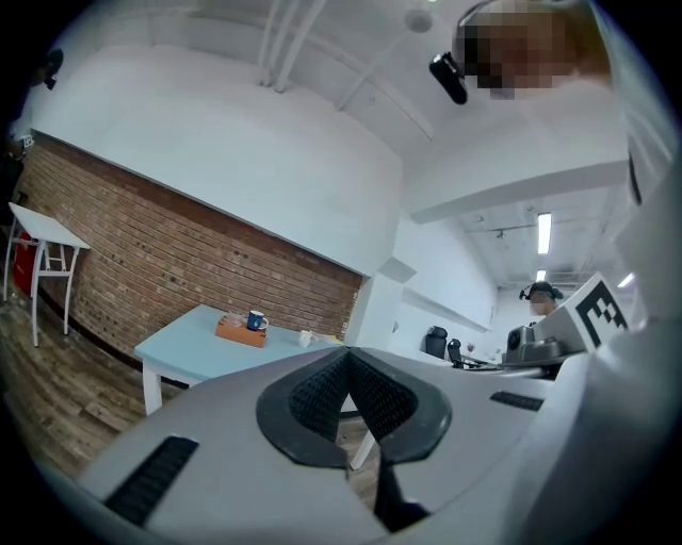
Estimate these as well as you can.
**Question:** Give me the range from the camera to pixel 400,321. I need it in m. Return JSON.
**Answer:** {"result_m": 1.88}

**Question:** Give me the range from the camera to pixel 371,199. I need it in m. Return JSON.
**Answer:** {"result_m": 1.52}

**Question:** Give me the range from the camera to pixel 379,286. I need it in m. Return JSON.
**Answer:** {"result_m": 1.48}

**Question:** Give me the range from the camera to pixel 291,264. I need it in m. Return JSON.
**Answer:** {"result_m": 1.27}

